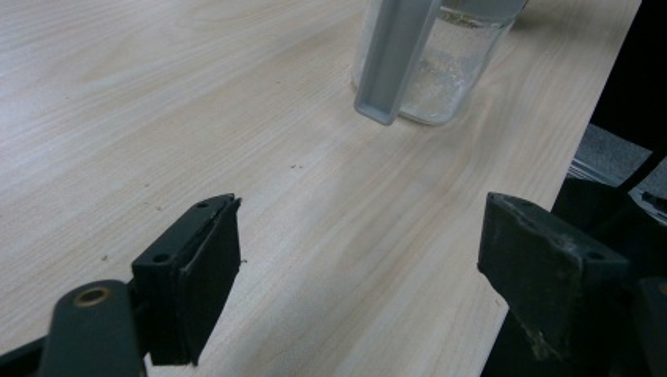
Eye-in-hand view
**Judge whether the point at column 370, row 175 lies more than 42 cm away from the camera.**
no

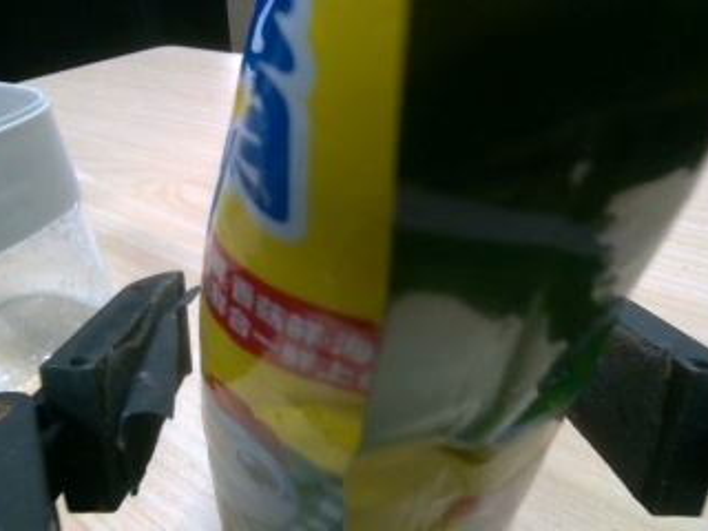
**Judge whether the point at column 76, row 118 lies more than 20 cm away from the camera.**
yes

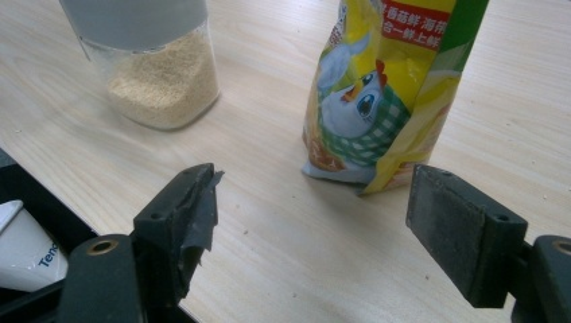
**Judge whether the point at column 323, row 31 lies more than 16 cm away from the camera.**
yes

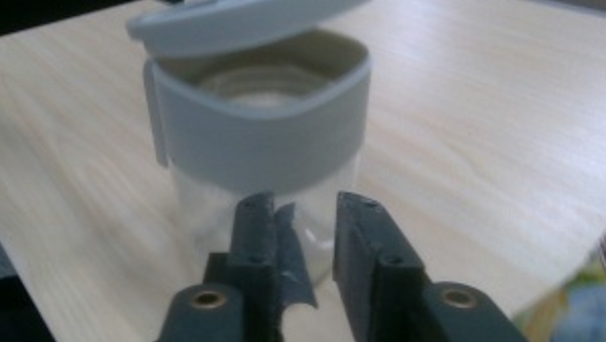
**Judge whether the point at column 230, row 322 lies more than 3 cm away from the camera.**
yes

